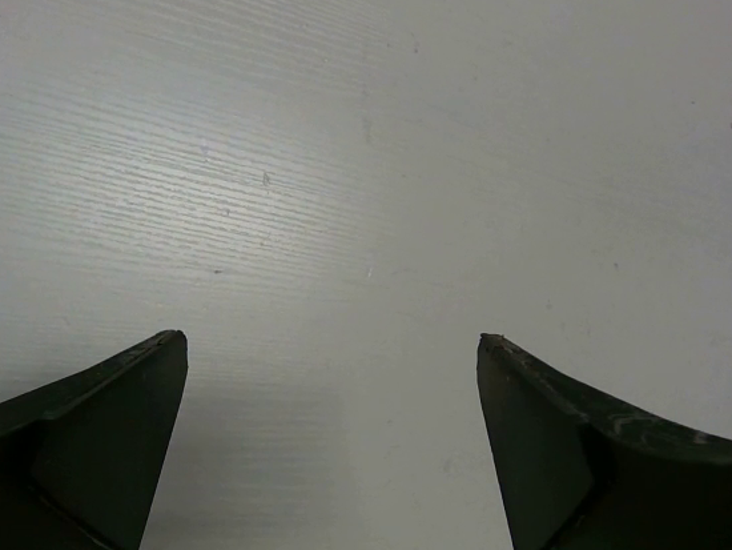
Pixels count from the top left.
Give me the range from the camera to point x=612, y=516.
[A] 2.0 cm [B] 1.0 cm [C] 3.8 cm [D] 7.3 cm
[D]
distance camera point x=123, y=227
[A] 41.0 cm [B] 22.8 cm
[B]
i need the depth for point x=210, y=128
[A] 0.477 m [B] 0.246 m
[B]
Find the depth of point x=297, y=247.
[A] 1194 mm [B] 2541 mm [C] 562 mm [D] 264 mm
[D]
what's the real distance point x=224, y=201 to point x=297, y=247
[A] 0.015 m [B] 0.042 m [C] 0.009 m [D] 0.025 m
[B]
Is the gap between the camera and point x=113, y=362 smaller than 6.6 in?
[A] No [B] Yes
[B]
